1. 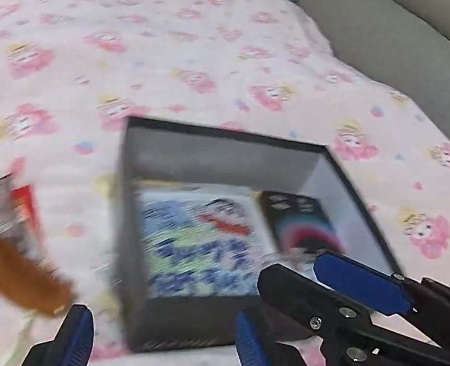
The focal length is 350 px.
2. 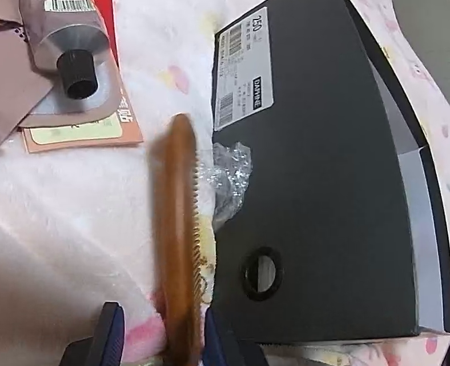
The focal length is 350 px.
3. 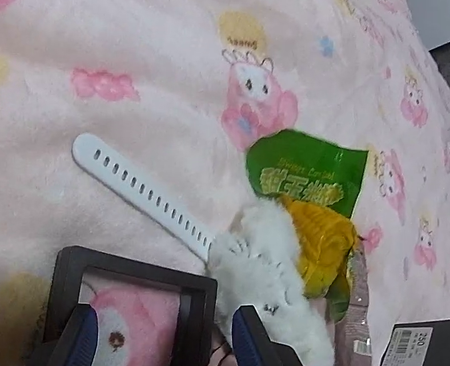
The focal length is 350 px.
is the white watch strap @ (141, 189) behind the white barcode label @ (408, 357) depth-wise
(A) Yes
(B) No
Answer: (B) No
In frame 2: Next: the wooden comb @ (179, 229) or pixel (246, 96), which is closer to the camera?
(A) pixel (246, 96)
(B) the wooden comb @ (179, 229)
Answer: (B) the wooden comb @ (179, 229)
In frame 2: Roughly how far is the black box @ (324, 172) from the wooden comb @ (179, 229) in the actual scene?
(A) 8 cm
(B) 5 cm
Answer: (A) 8 cm
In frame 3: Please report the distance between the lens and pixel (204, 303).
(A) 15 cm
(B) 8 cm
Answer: (A) 15 cm
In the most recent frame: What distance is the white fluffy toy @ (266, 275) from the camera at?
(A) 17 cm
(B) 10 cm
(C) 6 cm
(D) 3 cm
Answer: (A) 17 cm
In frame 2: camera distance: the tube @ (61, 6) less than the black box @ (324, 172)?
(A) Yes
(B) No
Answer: (A) Yes
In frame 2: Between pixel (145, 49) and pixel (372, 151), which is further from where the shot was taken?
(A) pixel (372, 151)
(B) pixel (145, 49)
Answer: (B) pixel (145, 49)
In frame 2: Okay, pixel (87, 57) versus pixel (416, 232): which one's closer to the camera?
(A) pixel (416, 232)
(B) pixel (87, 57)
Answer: (B) pixel (87, 57)
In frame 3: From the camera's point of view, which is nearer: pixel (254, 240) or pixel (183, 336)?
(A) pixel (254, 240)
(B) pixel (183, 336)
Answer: (B) pixel (183, 336)
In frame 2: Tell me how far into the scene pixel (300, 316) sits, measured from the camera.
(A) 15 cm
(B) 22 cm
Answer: (A) 15 cm
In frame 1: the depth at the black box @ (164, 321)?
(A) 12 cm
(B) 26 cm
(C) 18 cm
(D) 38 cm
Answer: (B) 26 cm
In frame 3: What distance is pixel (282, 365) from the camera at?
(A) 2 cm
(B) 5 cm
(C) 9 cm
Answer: (C) 9 cm
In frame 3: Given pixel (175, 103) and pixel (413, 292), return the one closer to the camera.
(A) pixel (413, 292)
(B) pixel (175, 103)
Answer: (B) pixel (175, 103)
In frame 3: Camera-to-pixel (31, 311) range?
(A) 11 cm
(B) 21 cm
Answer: (A) 11 cm
